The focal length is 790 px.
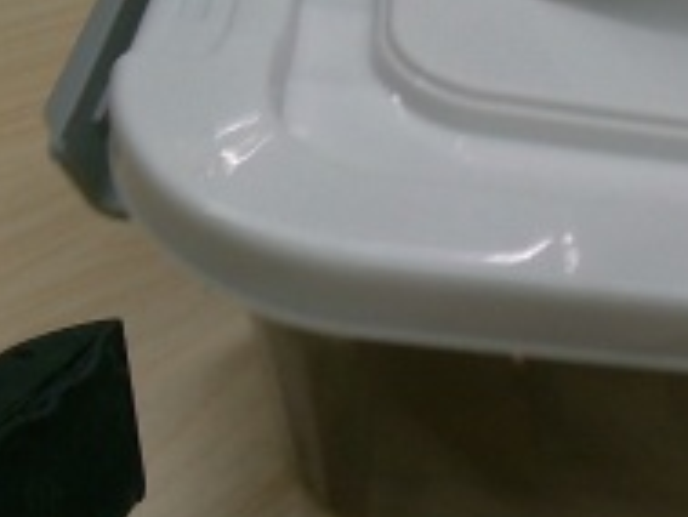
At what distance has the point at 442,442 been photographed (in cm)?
22.2

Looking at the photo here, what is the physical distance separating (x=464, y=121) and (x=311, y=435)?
0.110 meters

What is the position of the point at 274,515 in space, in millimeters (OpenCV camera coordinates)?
(-18, 70, 214)

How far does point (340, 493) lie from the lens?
216 mm

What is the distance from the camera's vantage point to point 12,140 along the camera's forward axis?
306 millimetres

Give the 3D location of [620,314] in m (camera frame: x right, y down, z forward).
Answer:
(0.040, 0.008, 0.109)

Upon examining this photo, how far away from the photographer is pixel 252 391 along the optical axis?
0.239m

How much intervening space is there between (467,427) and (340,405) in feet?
0.122

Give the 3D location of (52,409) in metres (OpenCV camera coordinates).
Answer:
(-0.025, 0.013, 0.072)

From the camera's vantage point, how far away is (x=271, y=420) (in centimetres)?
23.3

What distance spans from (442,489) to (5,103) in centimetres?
22.2

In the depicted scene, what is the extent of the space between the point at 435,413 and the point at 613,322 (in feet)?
0.401

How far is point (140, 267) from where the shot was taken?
26.9cm

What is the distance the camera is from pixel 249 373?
9.59 inches

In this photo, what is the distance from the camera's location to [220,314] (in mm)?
257

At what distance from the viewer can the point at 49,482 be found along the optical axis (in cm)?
7.2

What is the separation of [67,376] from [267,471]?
15.4cm
